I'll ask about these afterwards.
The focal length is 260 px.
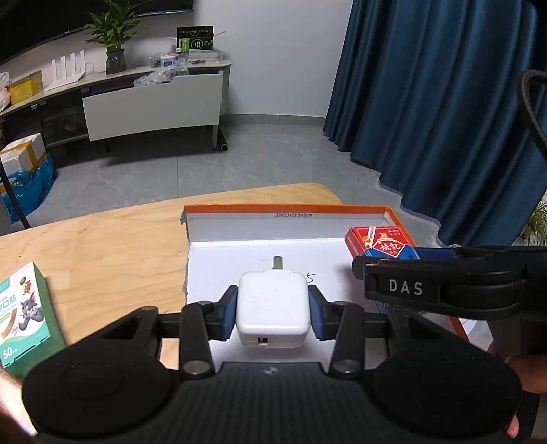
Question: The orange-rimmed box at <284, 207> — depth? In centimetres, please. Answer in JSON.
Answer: {"result_cm": 25.8}

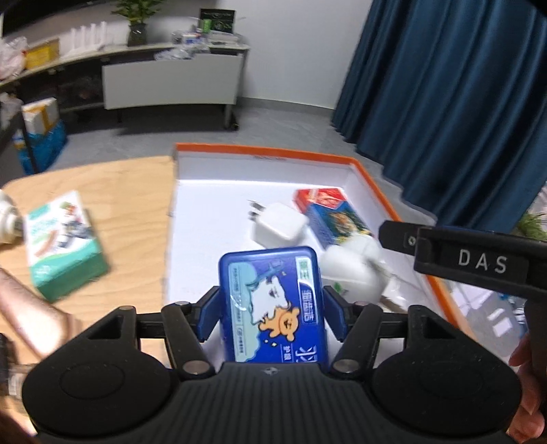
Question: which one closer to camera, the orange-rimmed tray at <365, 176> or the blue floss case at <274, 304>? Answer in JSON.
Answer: {"result": "blue floss case"}

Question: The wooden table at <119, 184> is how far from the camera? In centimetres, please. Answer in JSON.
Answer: {"result_cm": 26.6}

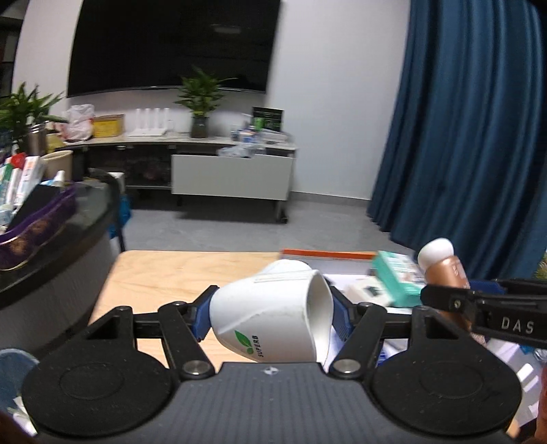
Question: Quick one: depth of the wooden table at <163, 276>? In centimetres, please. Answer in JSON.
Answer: {"result_cm": 39.9}

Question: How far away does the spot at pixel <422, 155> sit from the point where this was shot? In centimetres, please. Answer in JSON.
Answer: {"result_cm": 126.7}

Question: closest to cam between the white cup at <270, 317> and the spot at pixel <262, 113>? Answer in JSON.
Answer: {"result": "white cup at <270, 317>"}

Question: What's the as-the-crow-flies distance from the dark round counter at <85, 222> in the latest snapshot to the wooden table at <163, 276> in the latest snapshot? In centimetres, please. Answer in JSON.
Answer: {"result_cm": 20.3}

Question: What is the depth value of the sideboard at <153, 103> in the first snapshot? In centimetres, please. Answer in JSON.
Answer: {"result_cm": 85.6}

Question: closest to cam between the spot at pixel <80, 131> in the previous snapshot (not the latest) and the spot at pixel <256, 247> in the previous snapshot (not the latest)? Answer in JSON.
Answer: {"result": "spot at pixel <256, 247> in the previous snapshot (not the latest)"}

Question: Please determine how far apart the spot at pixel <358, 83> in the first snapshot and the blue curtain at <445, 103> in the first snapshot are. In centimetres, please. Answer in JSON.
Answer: {"result_cm": 55.2}

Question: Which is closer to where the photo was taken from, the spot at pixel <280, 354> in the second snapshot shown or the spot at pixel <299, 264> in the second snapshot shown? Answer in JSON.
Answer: {"result": "spot at pixel <280, 354> in the second snapshot shown"}

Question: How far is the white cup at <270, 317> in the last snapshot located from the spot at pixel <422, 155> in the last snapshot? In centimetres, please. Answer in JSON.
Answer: {"result_cm": 154.1}

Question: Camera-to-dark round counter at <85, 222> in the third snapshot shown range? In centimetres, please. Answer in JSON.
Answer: {"result_cm": 39.6}

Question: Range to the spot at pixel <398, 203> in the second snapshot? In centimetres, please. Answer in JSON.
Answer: {"result_cm": 110.6}

